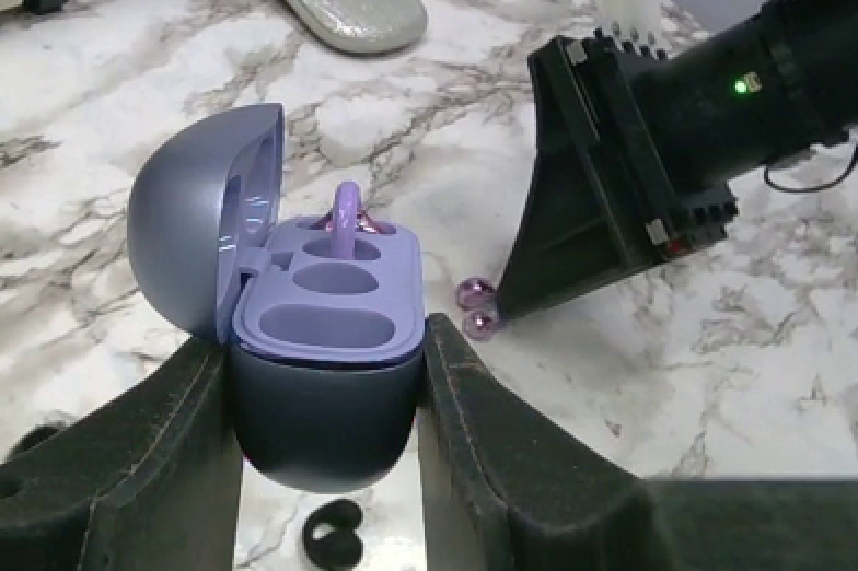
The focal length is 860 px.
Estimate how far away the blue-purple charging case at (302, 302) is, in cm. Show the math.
Physical size ≈ 5.7 cm
Edge pixels: (191, 125), (400, 456)
Size in the image = √((400 − 191)² + (456 − 125)²) = 391 px
Distance = focal length × physical size / size in the image = 860 × 5.7 / 391 = 12.5 cm
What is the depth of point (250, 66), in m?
0.51
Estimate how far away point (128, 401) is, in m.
0.10
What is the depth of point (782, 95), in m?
0.31
